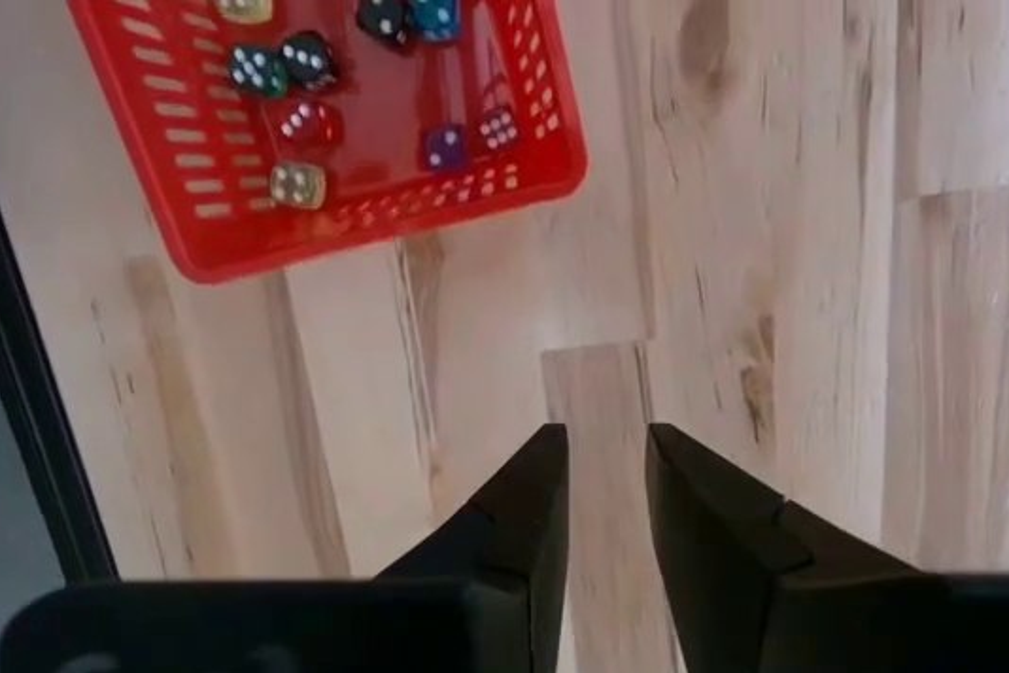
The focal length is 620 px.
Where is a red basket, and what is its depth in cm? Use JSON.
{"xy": [201, 142], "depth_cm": 17.8}
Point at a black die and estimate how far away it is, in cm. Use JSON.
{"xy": [307, 55], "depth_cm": 19.3}
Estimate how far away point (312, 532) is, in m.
0.249
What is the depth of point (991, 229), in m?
0.224
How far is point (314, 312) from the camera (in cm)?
22.6
